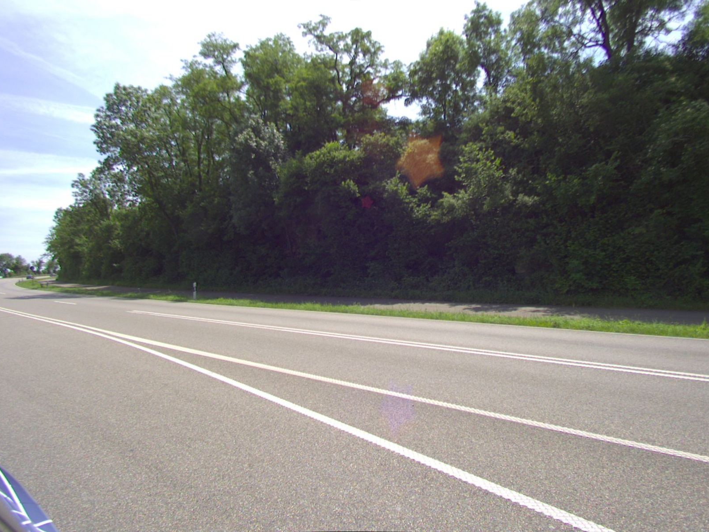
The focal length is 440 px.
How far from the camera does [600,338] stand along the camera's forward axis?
8888 mm

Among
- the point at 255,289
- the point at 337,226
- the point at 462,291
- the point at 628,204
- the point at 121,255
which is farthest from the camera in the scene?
the point at 121,255

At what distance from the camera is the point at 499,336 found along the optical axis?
31.2 feet

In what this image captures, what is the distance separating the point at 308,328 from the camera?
11401mm

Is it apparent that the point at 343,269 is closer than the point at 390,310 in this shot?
No

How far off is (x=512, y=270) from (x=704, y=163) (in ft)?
26.2

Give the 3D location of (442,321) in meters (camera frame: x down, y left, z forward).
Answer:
(1.53, -2.51, 12.60)

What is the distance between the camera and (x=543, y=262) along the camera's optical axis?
19.5 m

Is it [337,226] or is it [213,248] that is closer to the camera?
[337,226]

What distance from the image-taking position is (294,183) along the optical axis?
26391 mm

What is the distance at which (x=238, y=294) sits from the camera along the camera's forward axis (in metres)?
32.8

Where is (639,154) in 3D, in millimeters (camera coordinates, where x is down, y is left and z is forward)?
(-4296, -11321, 17480)

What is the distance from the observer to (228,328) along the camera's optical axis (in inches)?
467

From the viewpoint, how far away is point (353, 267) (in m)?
26.4

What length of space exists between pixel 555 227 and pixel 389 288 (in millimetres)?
8859

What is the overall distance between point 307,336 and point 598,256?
506 inches

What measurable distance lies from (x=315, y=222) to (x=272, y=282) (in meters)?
5.29

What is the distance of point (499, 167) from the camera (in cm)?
2045

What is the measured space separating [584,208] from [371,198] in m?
11.0

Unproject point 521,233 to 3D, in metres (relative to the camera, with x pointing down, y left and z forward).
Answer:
(-1.45, -7.58, 20.04)

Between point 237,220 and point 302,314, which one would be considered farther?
point 237,220

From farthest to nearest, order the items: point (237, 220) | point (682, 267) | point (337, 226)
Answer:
point (237, 220) > point (337, 226) > point (682, 267)

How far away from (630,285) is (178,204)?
4005cm
